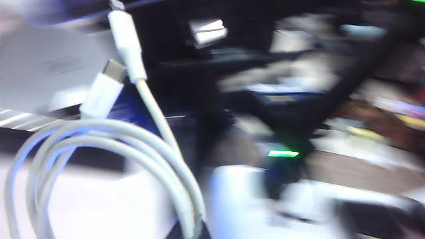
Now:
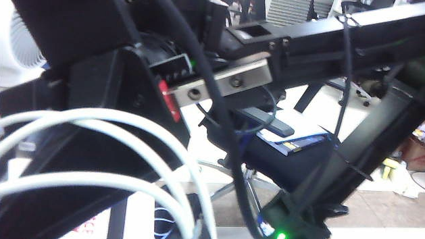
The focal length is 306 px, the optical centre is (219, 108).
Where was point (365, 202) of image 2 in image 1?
[337, 165]
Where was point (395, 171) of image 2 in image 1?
[370, 144]
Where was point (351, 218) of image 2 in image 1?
[321, 176]
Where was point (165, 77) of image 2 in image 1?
moved
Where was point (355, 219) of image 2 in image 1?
[325, 178]
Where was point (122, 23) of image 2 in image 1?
moved
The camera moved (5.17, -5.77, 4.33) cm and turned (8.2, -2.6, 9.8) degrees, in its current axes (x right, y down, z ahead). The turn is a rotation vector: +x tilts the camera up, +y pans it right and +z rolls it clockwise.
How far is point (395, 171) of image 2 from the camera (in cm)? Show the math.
Same point in image 1: (370, 144)
Lens distortion: small
Corrected for the turn = (370, 144) rotated by (-8.2, 2.6, -9.8) degrees = (399, 162)
Parallax in y = 162 - 171 = -9 px, too small to triangulate
Depth ≈ 209.1 cm
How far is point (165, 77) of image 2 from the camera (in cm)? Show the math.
Same point in image 1: it moved, so can't triangulate
Depth ≈ 13.7 cm
